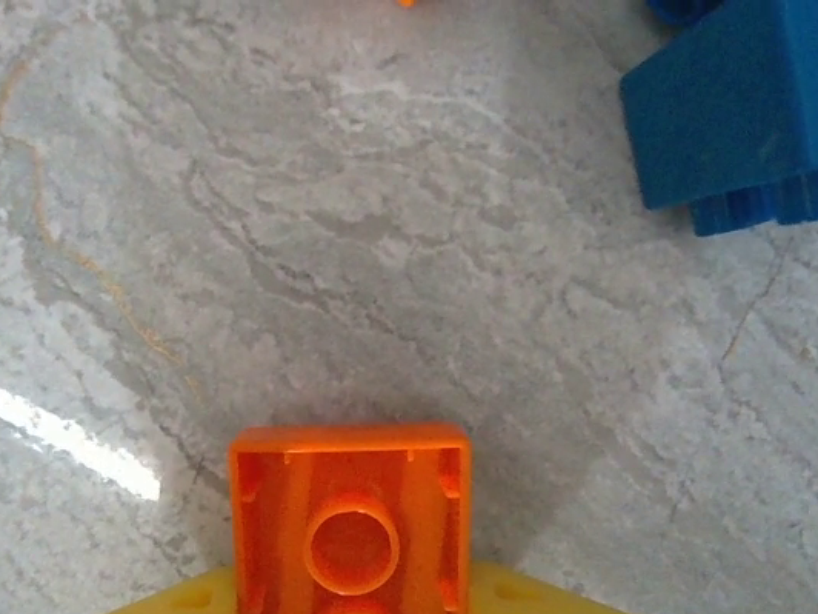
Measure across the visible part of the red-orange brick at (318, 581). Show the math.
Actual size ~ 3.0 cm
Edge pixels: (237, 581), (466, 581)
Size in the image = 466 - 237 = 229 px
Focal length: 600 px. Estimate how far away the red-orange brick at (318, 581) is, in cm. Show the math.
Depth = focal length * actual size / size in the image = 600 * 3.0 / 229 = 7.9 cm
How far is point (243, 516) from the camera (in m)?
0.080
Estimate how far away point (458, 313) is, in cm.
9.0
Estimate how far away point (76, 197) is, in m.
0.087
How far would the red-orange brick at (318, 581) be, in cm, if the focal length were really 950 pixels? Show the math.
Depth = focal length * actual size / size in the image = 950 * 3.0 / 229 = 12.4 cm
